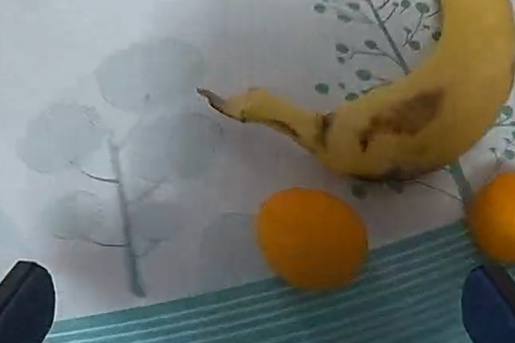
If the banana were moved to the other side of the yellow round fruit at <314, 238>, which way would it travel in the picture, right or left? Left
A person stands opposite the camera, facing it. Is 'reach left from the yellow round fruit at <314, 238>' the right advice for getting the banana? Yes
